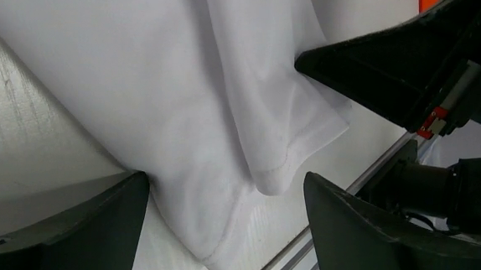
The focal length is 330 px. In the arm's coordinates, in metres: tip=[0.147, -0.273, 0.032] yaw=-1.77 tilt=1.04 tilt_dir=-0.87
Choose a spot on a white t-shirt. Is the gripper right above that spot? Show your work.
White t-shirt: pixel (209, 213)
Spot straight below the gripper: (186, 174)
Error right in the image ≈ 0.016 m
Error up in the image ≈ -0.024 m
Image right, in the arm's axes = (cos(yaw), sin(yaw)) = (cos(-1.77), sin(-1.77)) = (-0.198, -0.980)
Image up, in the arm's axes = (-sin(yaw), cos(yaw)) = (0.980, -0.198)
Move = error right × image right + error up × image up = 0.016 × (-0.198, -0.980) + (-0.024) × (0.980, -0.198) = (-0.027, -0.011) m
New position = tip + move = (0.147, -0.273) + (-0.027, -0.011) = (0.120, -0.284) m
Length of the move = √((-0.027)² + (-0.011)²) = 0.029 m
Lined up (within 0.02 m)? 0.029 ≥ 0.02, so no
